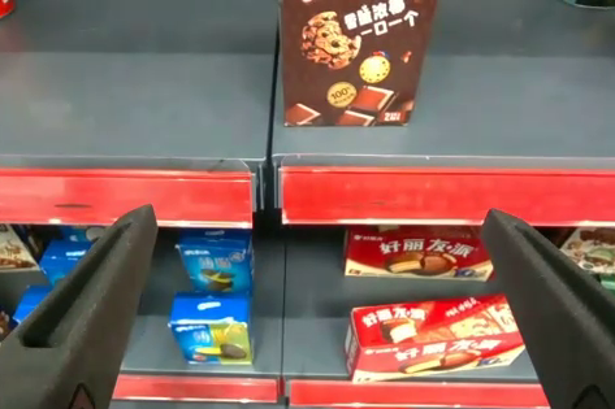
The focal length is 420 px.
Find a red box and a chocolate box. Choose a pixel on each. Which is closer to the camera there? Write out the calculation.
Red box: at (437, 336), depth ≈ 55.6 cm
Chocolate box: at (355, 40), depth ≈ 29.6 cm
Compare the depths: 29.6 < 55.6
Closer to the camera: chocolate box
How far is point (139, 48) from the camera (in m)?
0.405
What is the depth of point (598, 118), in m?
0.336
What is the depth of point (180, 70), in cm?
38.4
